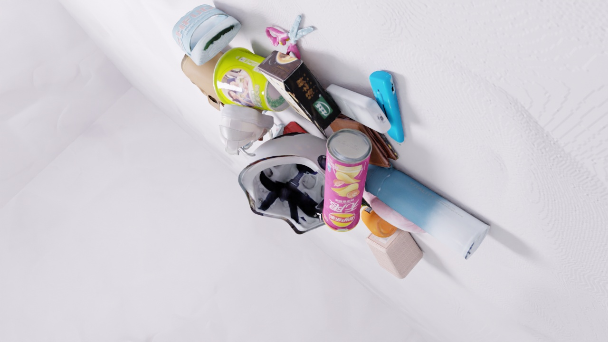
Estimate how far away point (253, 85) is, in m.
0.725
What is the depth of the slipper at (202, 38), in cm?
78.3
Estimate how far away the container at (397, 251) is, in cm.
106.0
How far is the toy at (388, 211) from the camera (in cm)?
83.3
